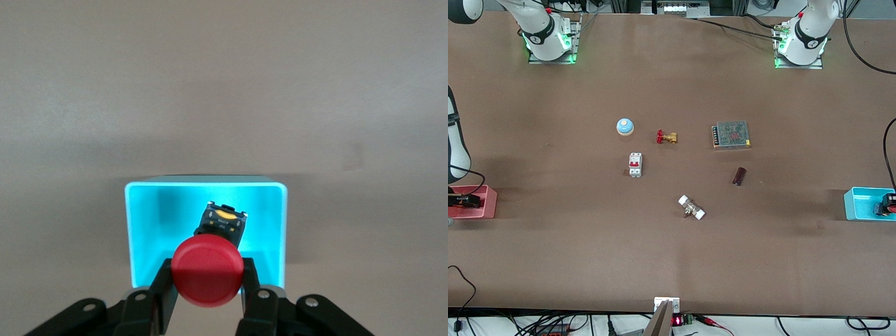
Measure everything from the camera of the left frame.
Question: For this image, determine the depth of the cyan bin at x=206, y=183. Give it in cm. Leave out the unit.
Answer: 23.8

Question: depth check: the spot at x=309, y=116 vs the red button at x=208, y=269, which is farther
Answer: spot at x=309, y=116

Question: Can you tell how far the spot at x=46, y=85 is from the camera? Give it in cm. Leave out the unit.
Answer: 29.5

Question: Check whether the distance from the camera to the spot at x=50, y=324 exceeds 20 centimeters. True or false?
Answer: False

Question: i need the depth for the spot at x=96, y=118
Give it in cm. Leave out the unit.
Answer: 30.0

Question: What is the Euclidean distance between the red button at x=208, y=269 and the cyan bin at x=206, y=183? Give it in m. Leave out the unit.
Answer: 0.109

